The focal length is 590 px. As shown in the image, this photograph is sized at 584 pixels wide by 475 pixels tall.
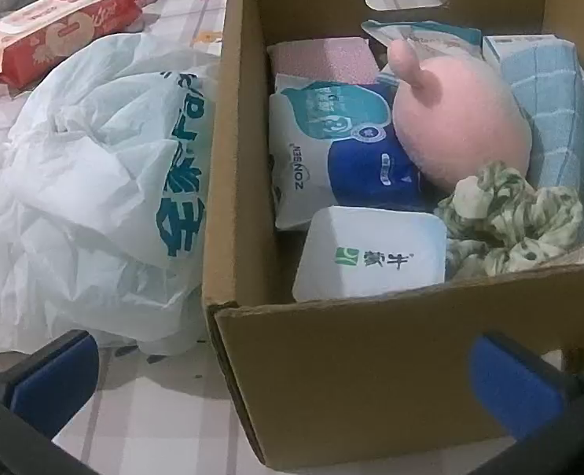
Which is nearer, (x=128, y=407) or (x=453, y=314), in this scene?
(x=453, y=314)

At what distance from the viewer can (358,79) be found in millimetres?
431

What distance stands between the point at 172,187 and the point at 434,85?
0.505 feet

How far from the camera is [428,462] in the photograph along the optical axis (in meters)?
0.24

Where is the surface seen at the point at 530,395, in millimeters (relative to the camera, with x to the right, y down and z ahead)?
(44, 30, 99)

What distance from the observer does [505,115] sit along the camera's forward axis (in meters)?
0.30

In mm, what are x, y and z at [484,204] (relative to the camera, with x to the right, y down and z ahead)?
(94, -15, 274)

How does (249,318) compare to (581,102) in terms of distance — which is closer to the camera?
(249,318)

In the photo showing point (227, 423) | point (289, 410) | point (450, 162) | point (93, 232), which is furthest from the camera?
point (450, 162)

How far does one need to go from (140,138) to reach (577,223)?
8.33 inches

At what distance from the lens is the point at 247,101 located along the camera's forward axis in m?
0.29

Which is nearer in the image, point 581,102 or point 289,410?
point 289,410

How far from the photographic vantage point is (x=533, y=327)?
18.3 centimetres

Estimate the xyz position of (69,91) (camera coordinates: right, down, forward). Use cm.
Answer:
(-12.5, -8.1, 30.4)

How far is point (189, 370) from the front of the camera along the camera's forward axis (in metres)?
0.29

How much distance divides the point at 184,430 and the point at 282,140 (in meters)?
0.17

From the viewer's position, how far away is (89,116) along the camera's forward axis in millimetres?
272

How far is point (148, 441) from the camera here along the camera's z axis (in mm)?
261

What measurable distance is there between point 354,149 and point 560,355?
179 mm

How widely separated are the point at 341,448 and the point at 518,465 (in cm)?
17.6

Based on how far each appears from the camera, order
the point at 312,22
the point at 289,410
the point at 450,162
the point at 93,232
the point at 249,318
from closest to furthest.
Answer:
1. the point at 249,318
2. the point at 289,410
3. the point at 93,232
4. the point at 450,162
5. the point at 312,22

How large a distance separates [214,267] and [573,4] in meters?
0.40

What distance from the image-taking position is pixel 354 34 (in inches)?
19.30
